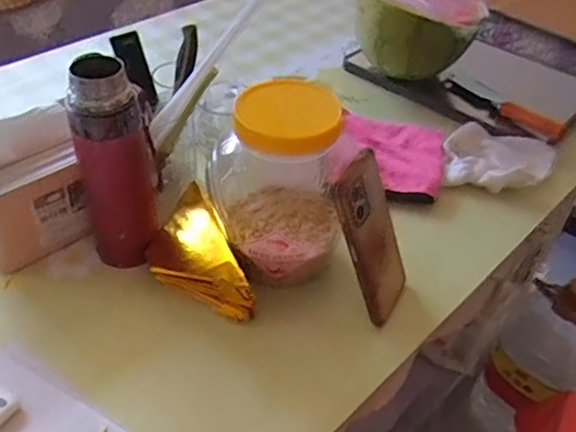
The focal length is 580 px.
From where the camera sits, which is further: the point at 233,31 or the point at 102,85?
the point at 233,31

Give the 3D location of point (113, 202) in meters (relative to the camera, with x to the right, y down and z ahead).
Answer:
(-0.168, -0.013, 0.559)

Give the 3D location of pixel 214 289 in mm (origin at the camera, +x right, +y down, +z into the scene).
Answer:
(-73, 72, 570)

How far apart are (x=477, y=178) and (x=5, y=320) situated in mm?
567

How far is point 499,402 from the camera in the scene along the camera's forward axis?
1006 mm

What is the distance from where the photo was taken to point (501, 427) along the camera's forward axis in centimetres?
102.4

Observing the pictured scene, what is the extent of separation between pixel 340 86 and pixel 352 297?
1.363 feet

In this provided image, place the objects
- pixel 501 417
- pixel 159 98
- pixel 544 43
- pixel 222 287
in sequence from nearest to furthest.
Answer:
1. pixel 222 287
2. pixel 159 98
3. pixel 501 417
4. pixel 544 43

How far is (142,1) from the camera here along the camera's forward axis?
5.065 feet

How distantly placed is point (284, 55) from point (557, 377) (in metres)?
0.673

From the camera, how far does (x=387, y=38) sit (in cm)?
81.0

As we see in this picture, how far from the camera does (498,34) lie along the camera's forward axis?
51.62 inches

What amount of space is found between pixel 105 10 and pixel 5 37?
249 mm

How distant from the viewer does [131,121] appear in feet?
1.741

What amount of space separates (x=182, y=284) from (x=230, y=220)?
3.43 inches

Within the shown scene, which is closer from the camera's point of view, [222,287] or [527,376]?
[222,287]

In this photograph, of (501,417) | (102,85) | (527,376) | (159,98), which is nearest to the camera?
(102,85)

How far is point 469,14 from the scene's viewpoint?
789 millimetres

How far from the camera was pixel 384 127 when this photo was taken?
0.791 m

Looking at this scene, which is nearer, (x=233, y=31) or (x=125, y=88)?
(x=125, y=88)

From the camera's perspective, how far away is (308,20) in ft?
3.686

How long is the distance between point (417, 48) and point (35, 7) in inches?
36.94

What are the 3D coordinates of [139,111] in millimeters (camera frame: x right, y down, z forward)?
(-136, -96, 533)
